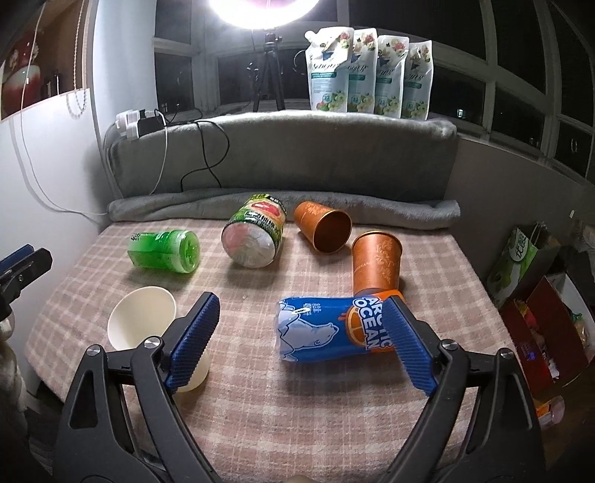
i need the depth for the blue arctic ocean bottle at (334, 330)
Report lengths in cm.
I'd estimate 18.1 centimetres.

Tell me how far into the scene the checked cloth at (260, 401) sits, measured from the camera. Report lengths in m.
Looks like 0.175 metres.

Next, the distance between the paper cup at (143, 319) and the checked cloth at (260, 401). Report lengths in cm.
That's roughly 13.7 centimetres.

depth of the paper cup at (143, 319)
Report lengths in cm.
Close to 17.3 centimetres.

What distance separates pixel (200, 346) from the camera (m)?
Looks like 0.082 metres.

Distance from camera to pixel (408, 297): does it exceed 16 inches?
No

